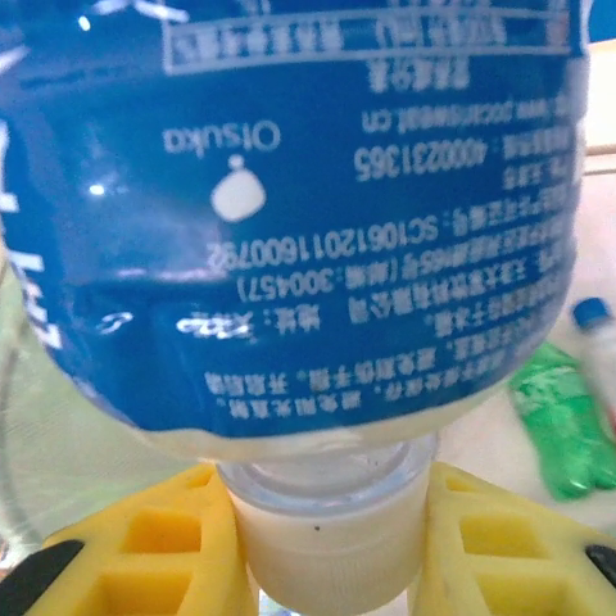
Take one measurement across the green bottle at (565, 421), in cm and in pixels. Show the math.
Physical size ≈ 5.6 cm
Edges: (531, 436), (597, 409)
Size in pixels = sqrt((597 - 531)^2 + (436 - 409)^2) = 71 px
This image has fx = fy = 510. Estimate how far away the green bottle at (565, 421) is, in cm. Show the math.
Distance from the camera = focal length * physical size / size in pixels = 510 * 5.6 / 71 = 40.2 cm
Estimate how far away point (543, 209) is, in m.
0.063
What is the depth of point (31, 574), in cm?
5.6
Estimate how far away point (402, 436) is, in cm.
6.2
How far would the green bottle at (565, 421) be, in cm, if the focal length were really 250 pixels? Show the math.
Distance from the camera = focal length * physical size / size in pixels = 250 * 5.6 / 71 = 19.7 cm
